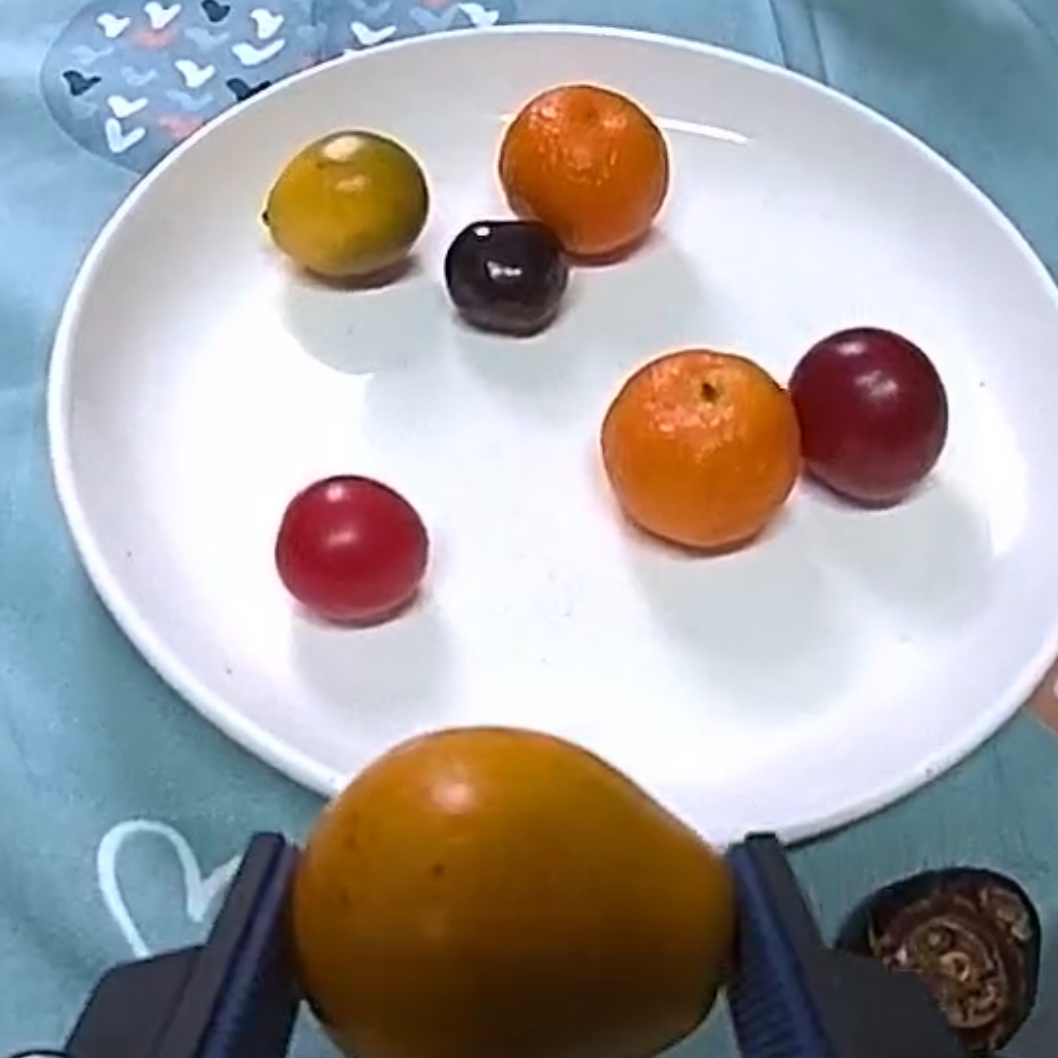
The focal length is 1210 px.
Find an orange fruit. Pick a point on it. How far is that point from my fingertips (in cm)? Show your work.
Where the fingertips would meet: pixel (506, 866), depth ≈ 13.1 cm
Orange fruit: pixel (699, 436), depth ≈ 25.5 cm
Forward = object depth − fingertip depth = 25.5 − 13.1 = 12.4 cm
Right of the fingertips ≈ 4.1 cm
Down from the fingertips ≈ -5.9 cm
Distance = √(forward² + right² + down²) = √(12.4² + 4.1² + (-5.9)²) = 14.3 cm
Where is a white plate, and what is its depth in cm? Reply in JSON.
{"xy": [786, 684], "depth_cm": 25.9}
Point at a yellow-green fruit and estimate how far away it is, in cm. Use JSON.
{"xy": [503, 923], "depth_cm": 9.9}
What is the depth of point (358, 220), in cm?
29.6
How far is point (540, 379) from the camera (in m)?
0.303
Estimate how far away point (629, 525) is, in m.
0.280
